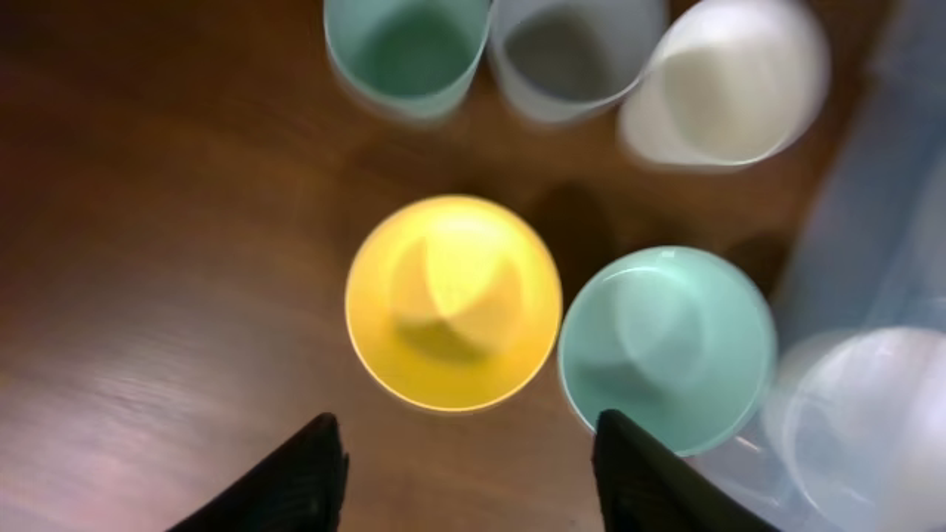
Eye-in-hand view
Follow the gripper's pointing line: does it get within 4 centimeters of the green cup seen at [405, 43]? No
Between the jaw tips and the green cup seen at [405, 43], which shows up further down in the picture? The jaw tips
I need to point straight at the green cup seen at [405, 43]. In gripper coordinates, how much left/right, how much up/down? Left by 1.6 inches, then up by 2.6 inches
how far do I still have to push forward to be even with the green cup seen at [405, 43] 9.4 inches
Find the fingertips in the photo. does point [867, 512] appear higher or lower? Lower
